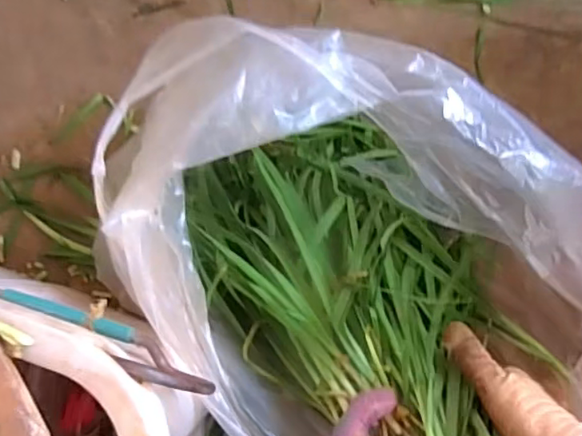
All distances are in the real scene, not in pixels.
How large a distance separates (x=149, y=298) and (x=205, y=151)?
130 millimetres

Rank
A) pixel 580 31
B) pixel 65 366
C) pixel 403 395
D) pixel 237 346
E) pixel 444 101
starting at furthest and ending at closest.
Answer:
pixel 580 31 > pixel 237 346 > pixel 403 395 > pixel 444 101 > pixel 65 366

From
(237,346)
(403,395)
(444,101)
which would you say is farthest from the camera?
(237,346)

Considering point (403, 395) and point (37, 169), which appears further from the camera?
point (37, 169)

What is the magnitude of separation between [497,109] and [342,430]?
0.269m

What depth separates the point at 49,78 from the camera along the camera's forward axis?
0.732 m

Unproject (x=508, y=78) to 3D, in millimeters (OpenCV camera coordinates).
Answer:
(238, -151, 676)

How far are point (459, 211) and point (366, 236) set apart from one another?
0.085 metres

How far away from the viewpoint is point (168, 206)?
544mm

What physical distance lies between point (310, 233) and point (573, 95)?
0.333 m

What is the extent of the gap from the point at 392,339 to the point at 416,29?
1.190ft

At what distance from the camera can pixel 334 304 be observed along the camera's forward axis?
20.27 inches

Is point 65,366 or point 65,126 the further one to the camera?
point 65,126

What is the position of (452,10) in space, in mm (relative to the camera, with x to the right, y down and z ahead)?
(176, -225, 684)

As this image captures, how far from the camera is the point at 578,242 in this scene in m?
0.490

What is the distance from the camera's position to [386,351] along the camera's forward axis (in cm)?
50.3

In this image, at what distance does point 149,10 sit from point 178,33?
0.871 ft

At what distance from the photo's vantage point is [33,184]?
72.3 centimetres

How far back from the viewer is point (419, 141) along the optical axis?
0.477m

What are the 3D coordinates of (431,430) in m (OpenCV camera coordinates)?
(0.108, 0.163, 0.450)

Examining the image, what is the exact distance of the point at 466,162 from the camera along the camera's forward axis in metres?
0.462

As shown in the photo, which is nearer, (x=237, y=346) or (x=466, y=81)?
(x=466, y=81)

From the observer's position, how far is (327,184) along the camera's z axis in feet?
1.983
